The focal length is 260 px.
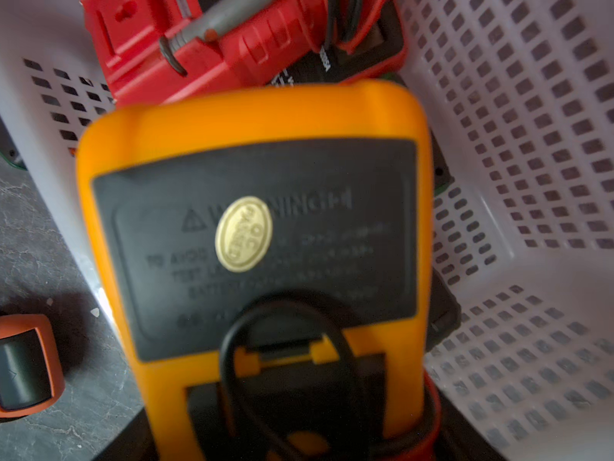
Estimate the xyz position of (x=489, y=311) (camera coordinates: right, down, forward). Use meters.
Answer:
(0.130, 0.054, 0.190)

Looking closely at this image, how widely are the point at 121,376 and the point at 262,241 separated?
0.949 feet

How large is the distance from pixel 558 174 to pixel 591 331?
0.082 metres

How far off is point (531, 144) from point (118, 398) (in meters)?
0.383

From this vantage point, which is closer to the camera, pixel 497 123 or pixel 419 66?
pixel 497 123

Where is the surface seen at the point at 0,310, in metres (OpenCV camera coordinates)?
(-0.305, 0.074, 0.246)

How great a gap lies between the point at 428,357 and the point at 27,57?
0.297 m

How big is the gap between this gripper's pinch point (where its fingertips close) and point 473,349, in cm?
13.9

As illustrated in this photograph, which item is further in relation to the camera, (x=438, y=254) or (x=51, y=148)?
(x=438, y=254)

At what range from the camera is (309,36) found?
0.130 meters

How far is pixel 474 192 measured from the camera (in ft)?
0.677

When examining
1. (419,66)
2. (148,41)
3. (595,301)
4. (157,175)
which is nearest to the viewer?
(157,175)

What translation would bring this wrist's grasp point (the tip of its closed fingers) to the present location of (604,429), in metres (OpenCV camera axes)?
(0.131, 0.031, 0.022)

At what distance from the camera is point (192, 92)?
0.130m

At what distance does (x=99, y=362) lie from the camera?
0.244m

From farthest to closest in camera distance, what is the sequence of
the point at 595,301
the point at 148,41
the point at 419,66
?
the point at 419,66
the point at 595,301
the point at 148,41

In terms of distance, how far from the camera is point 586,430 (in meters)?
0.120

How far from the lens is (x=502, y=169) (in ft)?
0.598

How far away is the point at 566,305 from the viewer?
165 millimetres

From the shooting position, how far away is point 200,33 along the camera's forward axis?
11.4 cm

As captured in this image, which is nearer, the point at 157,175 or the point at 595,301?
the point at 157,175

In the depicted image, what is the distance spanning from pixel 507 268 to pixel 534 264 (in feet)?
0.055

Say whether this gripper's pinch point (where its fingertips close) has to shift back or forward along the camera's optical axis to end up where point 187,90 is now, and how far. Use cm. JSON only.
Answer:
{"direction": "forward", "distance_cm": 3.3}

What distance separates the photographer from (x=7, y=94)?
12.1 centimetres

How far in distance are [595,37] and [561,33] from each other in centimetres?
1.3

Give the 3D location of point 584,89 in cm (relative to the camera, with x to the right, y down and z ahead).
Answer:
(13.2, -6.3, 12.7)

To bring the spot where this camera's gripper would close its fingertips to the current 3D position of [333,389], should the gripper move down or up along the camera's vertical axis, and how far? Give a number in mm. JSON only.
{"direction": "up", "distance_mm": 18}
